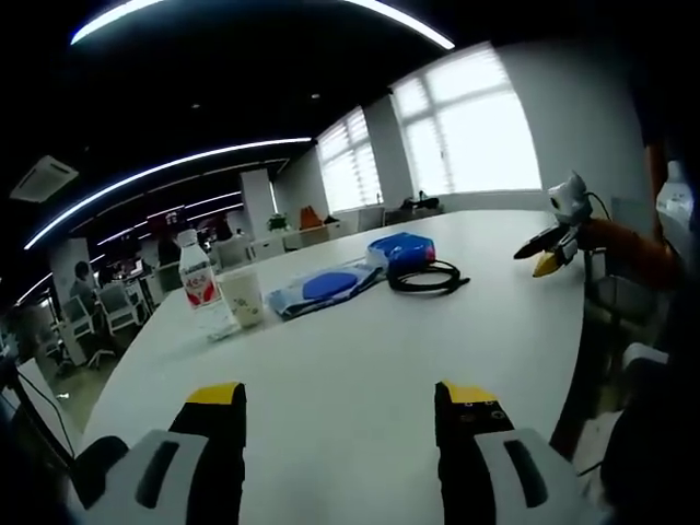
distance camera the spot at (375, 167)
I need it in centimeters.
341 centimeters
How far is the spot at (188, 256) beyond the spot at (360, 384) as seen from the camera in centimeters?
10 centimeters
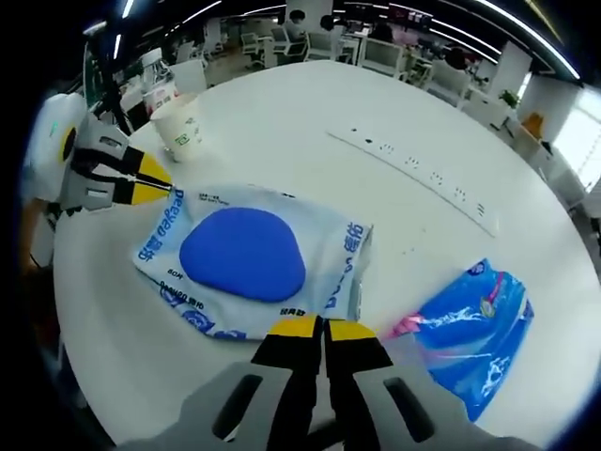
distance camera the spot at (356, 132)
I need it in centimeters.
29 centimeters
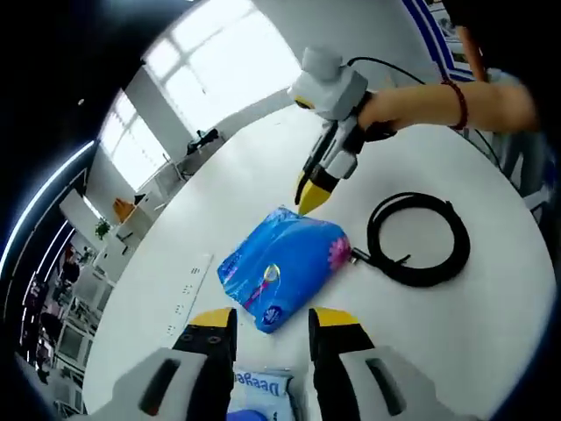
distance camera the spot at (152, 142)
I need it in centimeters.
248 centimeters
